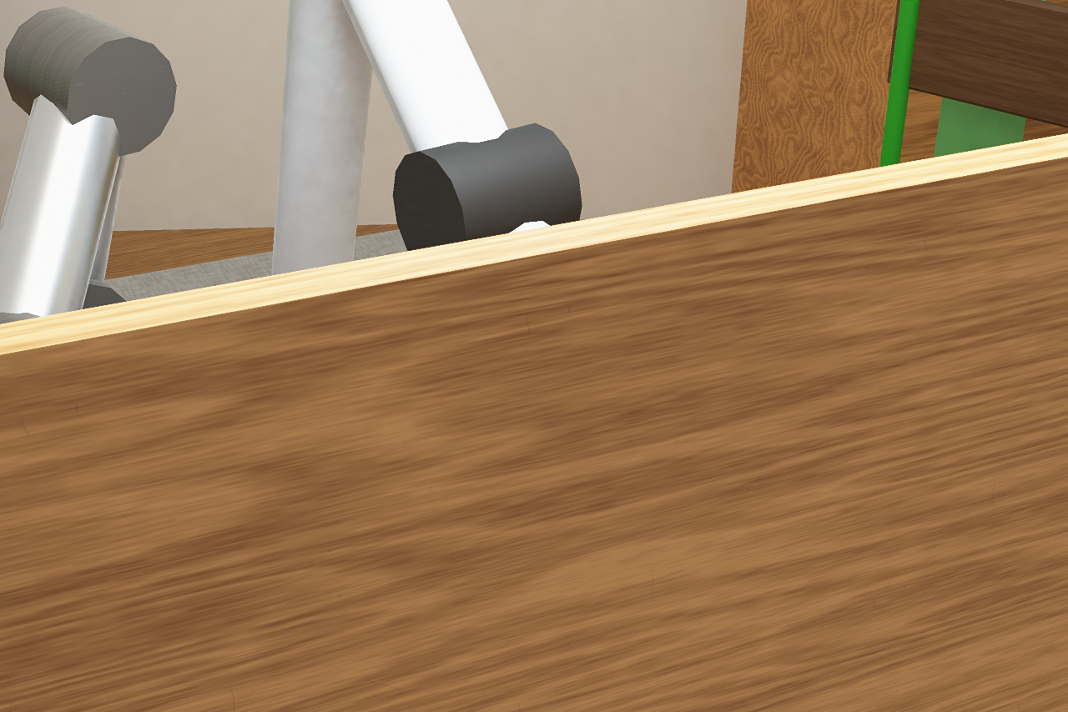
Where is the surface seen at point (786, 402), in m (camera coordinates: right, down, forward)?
(0.098, 0.018, 0.643)

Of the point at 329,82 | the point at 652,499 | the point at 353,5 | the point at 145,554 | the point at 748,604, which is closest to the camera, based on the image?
the point at 145,554

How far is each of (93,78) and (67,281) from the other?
0.487 ft

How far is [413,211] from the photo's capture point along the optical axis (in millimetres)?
1031

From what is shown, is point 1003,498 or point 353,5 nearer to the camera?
point 1003,498

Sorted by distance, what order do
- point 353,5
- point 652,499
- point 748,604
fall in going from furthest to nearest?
point 353,5 → point 748,604 → point 652,499

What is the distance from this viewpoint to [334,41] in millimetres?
1151

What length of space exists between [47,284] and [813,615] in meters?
0.652

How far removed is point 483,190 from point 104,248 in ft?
1.317

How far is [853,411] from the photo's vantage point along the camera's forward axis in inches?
26.06

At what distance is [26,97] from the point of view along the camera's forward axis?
1.227 m

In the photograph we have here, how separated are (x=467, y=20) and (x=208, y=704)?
295.0 cm

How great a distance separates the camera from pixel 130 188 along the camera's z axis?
138.40 inches

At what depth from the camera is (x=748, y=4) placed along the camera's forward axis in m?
3.303

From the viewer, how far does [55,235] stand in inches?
45.59

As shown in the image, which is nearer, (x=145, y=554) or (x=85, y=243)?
(x=145, y=554)

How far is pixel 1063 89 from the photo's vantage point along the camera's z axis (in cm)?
221.6

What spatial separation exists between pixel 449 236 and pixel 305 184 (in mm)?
255

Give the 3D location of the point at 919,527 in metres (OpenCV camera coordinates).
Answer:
(0.164, 0.073, 0.711)

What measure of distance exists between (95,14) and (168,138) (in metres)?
0.294

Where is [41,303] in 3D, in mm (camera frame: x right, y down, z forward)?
(-338, -36, 1140)

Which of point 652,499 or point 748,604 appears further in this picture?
point 748,604

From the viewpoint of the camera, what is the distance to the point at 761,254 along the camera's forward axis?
1.985ft
